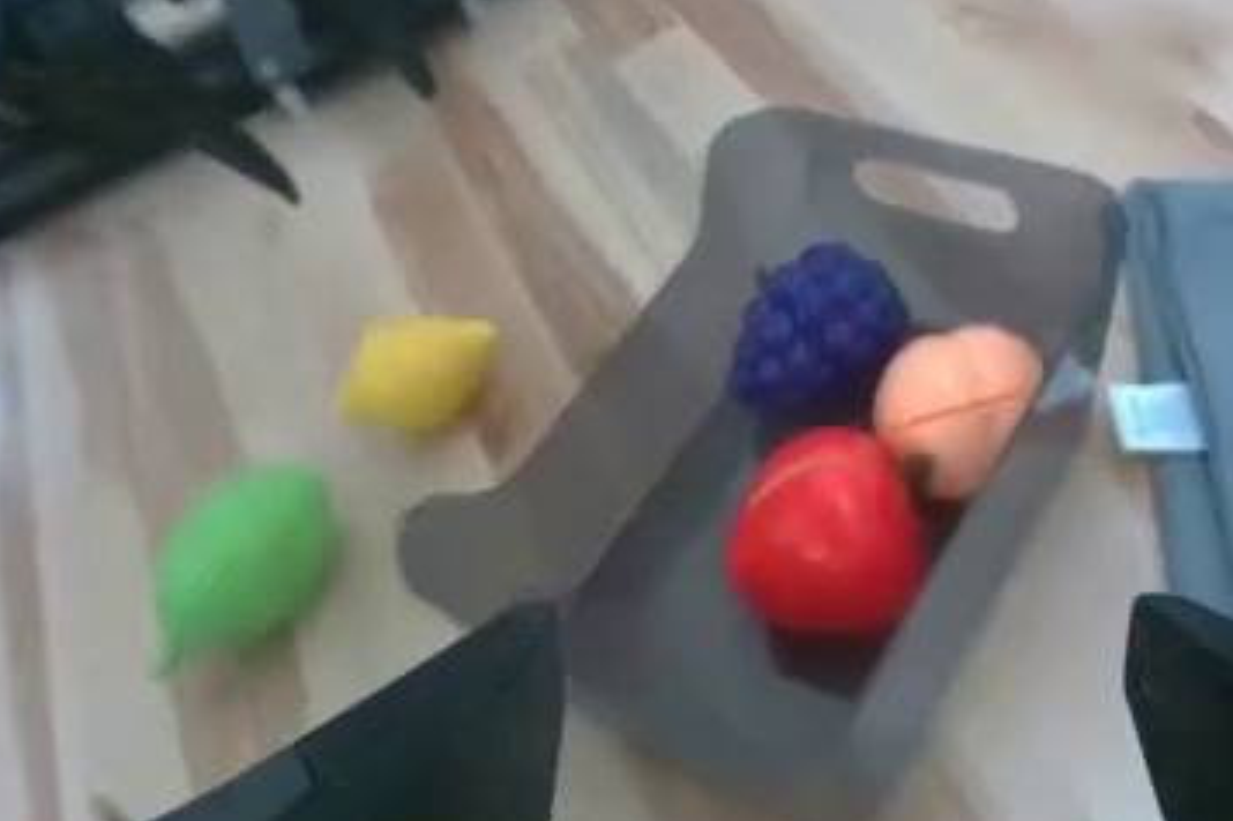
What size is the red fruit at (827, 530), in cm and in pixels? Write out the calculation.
True span ≈ 5.6 cm
Edges: (827, 431), (827, 632)
Apparent span = 632 − 431 = 201 px
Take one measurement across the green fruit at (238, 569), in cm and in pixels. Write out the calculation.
True span ≈ 5.3 cm
Edges: (211, 487), (261, 638)
Apparent span = √((261 − 211)² + (638 − 487)²) = 159 px
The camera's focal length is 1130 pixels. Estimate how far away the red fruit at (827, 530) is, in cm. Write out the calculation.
Distance from the camera = focal length × true span / apparent span = 1130 × 5.6 / 201 = 31.5 cm
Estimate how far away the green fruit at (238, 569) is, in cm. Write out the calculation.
Distance from the camera = focal length × true span / apparent span = 1130 × 5.3 / 159 = 37.7 cm
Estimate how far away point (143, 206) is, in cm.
56.5
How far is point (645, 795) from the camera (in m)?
0.330
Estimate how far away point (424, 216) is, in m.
0.508
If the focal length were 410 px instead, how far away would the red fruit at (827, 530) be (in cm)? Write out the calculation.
Distance from the camera = focal length × true span / apparent span = 410 × 5.6 / 201 = 11.4 cm
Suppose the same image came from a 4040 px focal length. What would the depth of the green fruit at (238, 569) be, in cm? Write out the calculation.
Distance from the camera = focal length × true span / apparent span = 4040 × 5.3 / 159 = 134.7 cm
